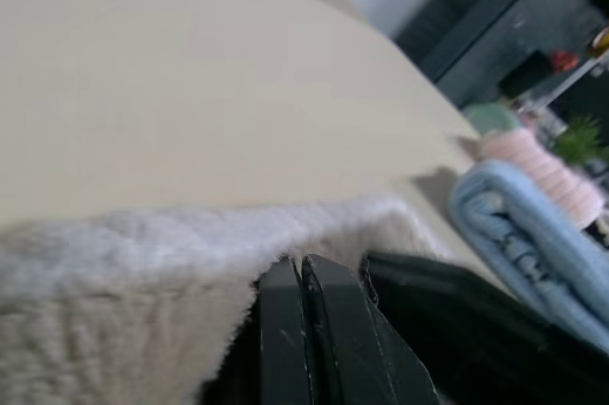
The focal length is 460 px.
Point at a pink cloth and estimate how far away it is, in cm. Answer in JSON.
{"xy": [518, 148], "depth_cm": 48.1}
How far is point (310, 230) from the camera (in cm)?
12.1
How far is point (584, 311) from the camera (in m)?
0.276
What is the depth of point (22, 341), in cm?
6.1
